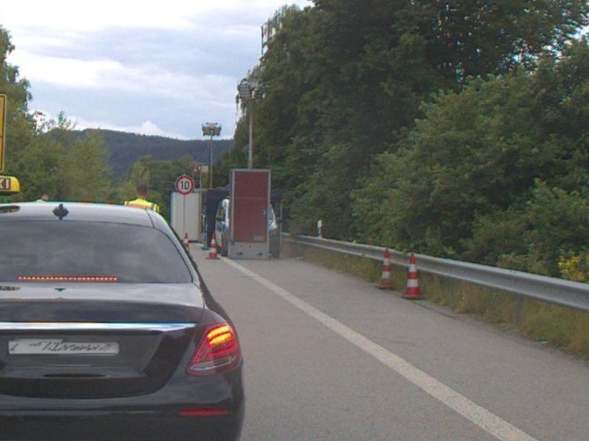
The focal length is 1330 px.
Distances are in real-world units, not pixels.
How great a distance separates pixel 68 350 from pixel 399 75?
3590 cm

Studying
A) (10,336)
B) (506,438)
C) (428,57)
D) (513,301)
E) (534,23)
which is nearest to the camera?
(10,336)

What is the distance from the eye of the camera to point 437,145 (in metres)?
25.8

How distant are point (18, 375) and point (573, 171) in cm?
1890

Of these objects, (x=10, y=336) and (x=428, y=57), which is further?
(x=428, y=57)

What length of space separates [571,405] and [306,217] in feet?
123

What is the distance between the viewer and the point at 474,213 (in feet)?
82.0

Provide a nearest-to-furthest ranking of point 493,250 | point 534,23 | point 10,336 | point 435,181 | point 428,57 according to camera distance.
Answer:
point 10,336 < point 493,250 < point 435,181 < point 534,23 < point 428,57

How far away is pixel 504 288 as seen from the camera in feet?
62.3

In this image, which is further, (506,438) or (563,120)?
(563,120)

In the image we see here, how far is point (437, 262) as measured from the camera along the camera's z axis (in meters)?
23.6

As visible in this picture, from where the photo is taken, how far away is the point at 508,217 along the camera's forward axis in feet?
79.5

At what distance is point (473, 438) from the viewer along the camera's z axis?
359 inches

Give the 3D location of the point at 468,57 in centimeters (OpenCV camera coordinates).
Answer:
(553, -502, 4372)

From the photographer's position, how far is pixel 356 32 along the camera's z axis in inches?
1701

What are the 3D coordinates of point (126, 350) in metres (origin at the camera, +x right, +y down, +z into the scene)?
(-0.77, 0.57, 6.07)

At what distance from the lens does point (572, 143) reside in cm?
2460

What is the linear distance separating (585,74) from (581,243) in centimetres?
507

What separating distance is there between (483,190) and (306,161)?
33.6 m

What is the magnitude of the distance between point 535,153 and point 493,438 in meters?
15.7

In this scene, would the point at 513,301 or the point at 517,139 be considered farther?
the point at 517,139

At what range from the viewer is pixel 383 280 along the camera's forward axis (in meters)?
26.8

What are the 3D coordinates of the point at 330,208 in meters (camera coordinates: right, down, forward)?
(1.25, -0.39, 47.30)
